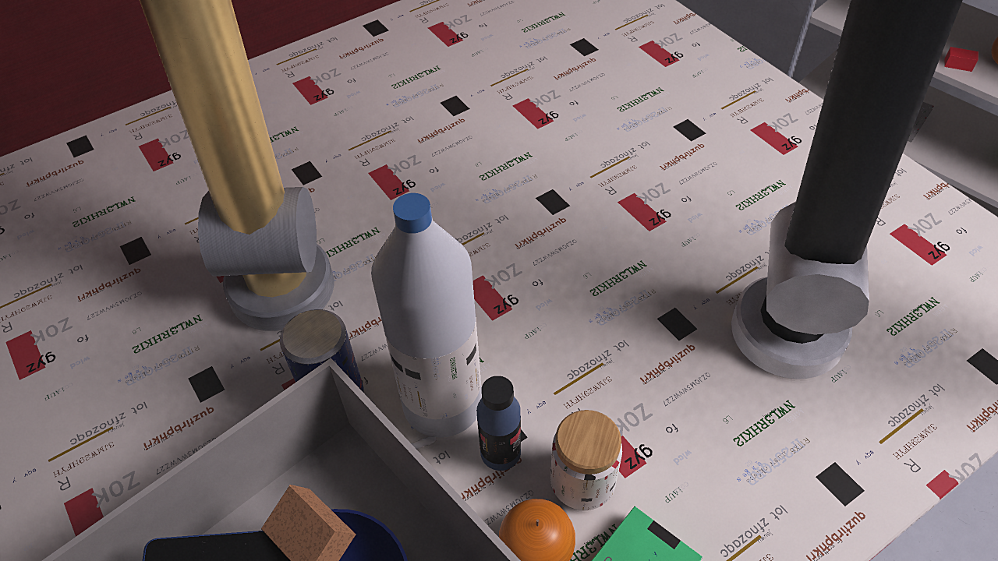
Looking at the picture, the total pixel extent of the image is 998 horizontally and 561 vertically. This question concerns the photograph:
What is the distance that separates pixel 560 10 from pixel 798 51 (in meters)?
0.845

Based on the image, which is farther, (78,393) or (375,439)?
(78,393)

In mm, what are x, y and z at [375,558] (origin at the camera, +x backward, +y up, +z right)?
(-767, -264, -117)

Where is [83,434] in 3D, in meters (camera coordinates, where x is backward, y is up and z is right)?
(-0.877, -0.167, -0.451)

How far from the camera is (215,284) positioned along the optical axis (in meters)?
1.003

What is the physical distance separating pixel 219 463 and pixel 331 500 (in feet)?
0.411

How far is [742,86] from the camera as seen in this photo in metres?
1.215

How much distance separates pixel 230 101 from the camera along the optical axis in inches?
29.72

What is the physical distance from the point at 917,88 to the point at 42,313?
965mm

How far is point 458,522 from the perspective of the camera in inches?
28.71

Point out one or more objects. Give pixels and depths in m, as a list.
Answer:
- bottle (499,424): 0.765 m

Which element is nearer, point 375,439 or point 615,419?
point 375,439

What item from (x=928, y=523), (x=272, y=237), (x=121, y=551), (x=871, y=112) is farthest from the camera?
(x=928, y=523)

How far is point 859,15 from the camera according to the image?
0.599m

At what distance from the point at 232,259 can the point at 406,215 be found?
12.48 inches

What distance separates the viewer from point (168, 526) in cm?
75.5

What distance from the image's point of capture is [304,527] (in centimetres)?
68.5

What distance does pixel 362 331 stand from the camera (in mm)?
953
